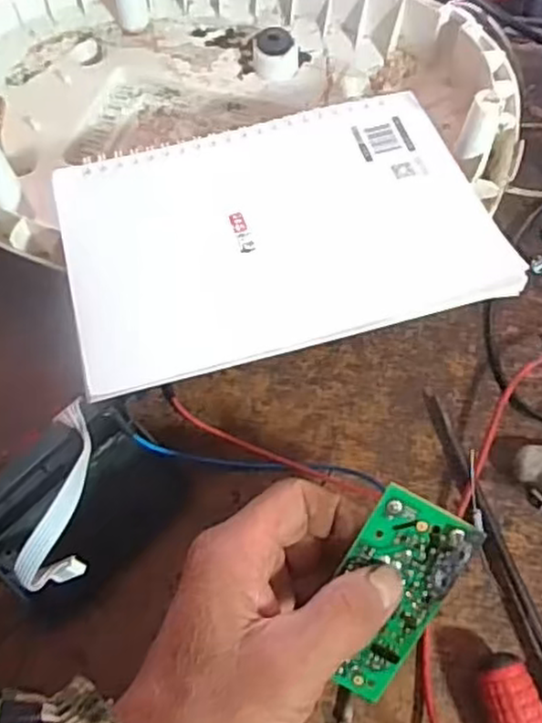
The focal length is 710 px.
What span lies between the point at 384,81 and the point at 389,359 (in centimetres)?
19.5

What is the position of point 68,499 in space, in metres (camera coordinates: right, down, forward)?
(-0.082, 0.056, 0.283)

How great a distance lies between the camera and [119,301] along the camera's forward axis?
1.075 feet

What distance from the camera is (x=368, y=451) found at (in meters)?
0.368

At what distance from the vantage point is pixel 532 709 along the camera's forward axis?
28.9cm

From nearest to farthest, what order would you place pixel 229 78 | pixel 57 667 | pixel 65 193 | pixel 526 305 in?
pixel 57 667
pixel 65 193
pixel 526 305
pixel 229 78

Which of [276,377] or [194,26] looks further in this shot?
[194,26]

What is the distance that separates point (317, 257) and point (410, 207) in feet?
0.179

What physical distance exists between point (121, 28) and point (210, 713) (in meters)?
0.443

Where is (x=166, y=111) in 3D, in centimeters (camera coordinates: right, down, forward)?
(-6.9, -16.5, 47.5)

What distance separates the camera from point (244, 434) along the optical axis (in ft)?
1.215

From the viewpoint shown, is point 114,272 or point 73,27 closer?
point 114,272

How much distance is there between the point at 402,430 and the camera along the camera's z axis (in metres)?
0.373

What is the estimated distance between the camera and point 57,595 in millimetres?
328

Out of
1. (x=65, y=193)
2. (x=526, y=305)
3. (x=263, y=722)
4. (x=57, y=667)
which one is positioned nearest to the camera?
(x=263, y=722)

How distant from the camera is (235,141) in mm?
383

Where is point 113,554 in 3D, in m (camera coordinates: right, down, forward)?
(-0.076, 0.094, 0.338)

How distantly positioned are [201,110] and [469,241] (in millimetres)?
221

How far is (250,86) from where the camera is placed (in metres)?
0.466

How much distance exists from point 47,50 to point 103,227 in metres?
0.209

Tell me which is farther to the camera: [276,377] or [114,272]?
[276,377]

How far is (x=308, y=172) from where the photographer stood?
0.371 m

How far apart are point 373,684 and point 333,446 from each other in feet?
0.389
